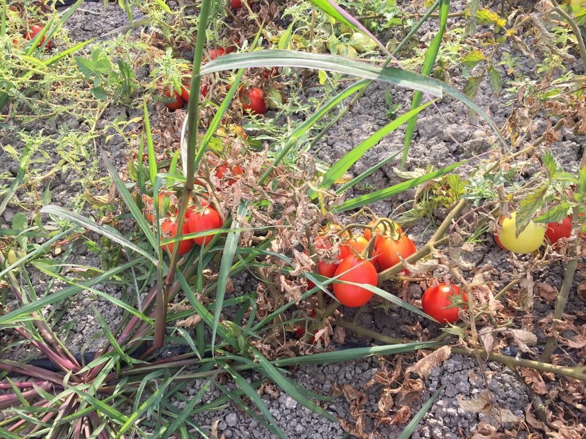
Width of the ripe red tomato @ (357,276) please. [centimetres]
4.9 centimeters.
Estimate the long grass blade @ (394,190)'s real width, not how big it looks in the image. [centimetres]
1.0 centimeters.
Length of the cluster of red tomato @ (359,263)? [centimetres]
13.0 centimeters.
